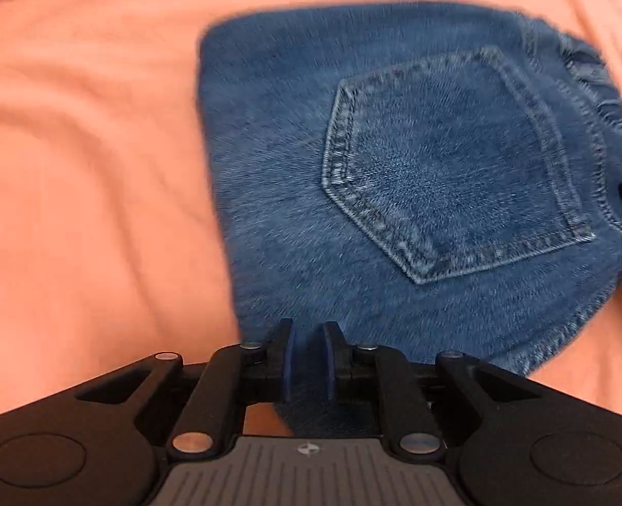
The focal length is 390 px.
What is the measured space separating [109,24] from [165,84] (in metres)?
0.14

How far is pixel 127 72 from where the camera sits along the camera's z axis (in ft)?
0.84

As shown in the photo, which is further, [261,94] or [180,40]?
[180,40]

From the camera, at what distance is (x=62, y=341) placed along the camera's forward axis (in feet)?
0.56

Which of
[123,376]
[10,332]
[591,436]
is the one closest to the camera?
[591,436]

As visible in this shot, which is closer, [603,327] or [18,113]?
[603,327]

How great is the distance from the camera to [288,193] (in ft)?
0.56

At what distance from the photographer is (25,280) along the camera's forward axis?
0.18 metres

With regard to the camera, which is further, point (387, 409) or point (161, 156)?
point (161, 156)

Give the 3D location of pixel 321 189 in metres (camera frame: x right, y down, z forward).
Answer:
(0.004, -0.028, 0.168)

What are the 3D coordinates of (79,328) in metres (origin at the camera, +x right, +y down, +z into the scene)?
(-0.123, 0.041, 0.176)

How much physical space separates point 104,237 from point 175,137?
0.258ft

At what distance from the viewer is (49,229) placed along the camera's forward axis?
19.9cm

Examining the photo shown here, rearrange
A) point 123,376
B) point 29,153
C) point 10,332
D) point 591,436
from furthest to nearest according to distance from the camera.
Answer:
point 29,153 > point 10,332 > point 123,376 > point 591,436

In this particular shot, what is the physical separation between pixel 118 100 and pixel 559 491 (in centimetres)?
30.9

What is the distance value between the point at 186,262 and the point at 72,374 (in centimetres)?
8.8

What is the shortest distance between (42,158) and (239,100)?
15.8 centimetres

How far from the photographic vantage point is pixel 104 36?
0.912 ft

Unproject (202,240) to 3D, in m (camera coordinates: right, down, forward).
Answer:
(-0.058, -0.006, 0.200)

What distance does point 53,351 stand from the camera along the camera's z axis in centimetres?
17.0

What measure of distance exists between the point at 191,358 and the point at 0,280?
140 millimetres

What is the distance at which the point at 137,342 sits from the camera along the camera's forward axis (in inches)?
6.89

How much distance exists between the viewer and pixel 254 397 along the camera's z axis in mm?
99
